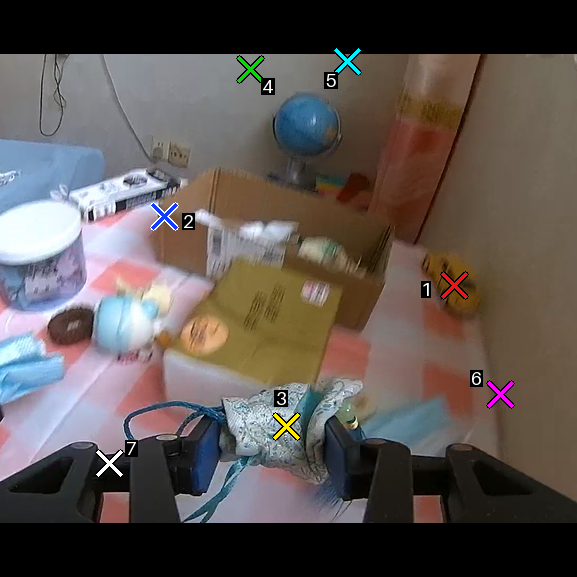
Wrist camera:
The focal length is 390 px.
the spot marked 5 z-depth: 1118 mm
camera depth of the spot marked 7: 81 mm
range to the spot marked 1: 448 mm
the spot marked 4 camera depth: 1195 mm
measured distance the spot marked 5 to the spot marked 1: 1001 mm
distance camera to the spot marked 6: 335 mm
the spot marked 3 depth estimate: 128 mm
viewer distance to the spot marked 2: 362 mm
